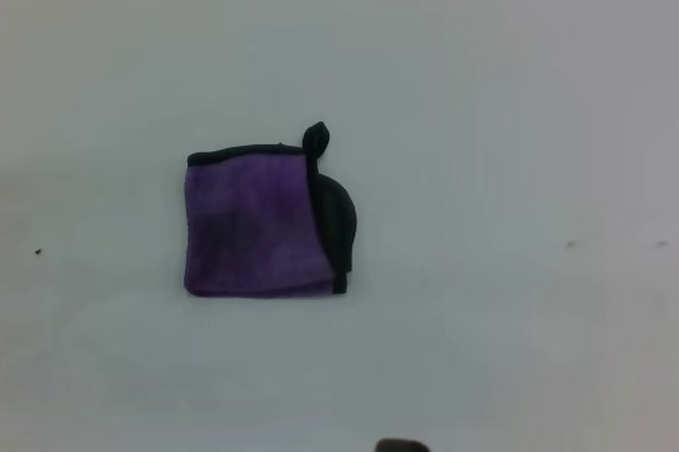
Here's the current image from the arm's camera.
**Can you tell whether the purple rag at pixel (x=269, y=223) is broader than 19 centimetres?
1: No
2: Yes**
1

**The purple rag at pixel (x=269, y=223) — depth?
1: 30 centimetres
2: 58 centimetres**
2

